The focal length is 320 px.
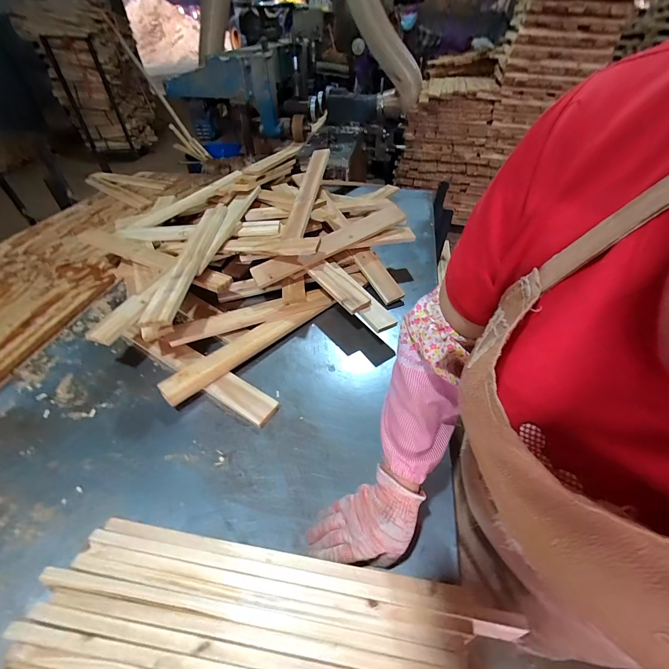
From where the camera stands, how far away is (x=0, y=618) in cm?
40.3

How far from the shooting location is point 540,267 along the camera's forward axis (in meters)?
0.214

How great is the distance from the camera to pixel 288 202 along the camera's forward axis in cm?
98.5

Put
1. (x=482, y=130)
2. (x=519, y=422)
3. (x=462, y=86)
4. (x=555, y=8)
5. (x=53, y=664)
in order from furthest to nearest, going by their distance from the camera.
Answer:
(x=482, y=130), (x=462, y=86), (x=555, y=8), (x=53, y=664), (x=519, y=422)

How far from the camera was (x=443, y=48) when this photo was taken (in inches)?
67.53

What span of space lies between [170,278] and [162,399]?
0.255 m

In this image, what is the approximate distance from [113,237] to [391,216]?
0.794 metres

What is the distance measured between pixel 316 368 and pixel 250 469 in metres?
0.244

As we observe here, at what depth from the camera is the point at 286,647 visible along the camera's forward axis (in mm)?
354

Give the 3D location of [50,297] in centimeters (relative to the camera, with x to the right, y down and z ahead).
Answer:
(-74.4, -9.7, 82.5)

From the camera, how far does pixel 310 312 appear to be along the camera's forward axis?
0.794 metres

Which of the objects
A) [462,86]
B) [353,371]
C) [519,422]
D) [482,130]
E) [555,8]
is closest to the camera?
[519,422]

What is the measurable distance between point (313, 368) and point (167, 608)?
1.438 ft

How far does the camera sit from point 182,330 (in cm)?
70.6

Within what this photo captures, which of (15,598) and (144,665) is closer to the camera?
(144,665)

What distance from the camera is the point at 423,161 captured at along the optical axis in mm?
1801

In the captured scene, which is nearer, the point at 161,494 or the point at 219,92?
the point at 161,494

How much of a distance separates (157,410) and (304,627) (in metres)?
0.454

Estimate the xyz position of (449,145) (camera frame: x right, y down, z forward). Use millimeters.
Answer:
(621, -1023, 1704)

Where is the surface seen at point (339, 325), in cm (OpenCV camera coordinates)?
(1.2, -2.4, 80.6)

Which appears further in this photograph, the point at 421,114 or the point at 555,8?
the point at 421,114

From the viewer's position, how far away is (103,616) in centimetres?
36.8

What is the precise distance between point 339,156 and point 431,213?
0.468m
